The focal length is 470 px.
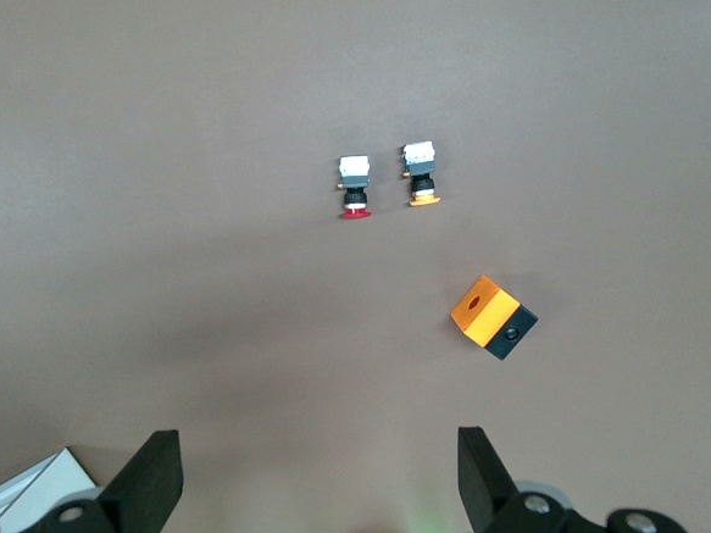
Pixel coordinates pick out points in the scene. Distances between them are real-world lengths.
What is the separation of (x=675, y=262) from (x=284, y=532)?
69.8cm

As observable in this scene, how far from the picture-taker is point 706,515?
0.750 m

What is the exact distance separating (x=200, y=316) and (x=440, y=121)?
1.350ft

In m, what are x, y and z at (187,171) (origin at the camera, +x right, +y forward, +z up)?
(-0.216, 0.601, 0.122)

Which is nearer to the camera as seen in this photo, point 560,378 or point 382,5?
point 382,5

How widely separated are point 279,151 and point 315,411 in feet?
1.210

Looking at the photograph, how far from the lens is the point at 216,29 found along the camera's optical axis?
564mm

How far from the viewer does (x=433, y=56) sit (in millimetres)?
579

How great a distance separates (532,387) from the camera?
68.8cm

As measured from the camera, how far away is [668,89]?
598mm

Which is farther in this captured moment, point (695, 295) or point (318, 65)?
point (695, 295)

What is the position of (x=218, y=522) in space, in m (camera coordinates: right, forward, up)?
(-0.211, 0.722, -0.396)

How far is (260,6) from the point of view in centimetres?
55.9

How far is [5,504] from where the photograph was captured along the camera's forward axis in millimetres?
605

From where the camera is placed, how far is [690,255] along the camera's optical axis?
0.650m

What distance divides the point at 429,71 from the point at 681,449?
2.216 ft

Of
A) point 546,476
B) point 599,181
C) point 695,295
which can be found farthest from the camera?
point 546,476

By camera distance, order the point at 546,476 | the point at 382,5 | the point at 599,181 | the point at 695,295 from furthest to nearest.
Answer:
1. the point at 546,476
2. the point at 695,295
3. the point at 599,181
4. the point at 382,5

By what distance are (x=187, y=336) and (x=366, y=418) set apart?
282mm

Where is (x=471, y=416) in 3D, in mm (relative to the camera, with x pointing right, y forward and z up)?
(170, 696, -221)

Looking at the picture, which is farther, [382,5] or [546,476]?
[546,476]

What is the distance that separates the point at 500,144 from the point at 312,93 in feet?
0.813

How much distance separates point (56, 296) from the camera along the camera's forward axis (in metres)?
0.633
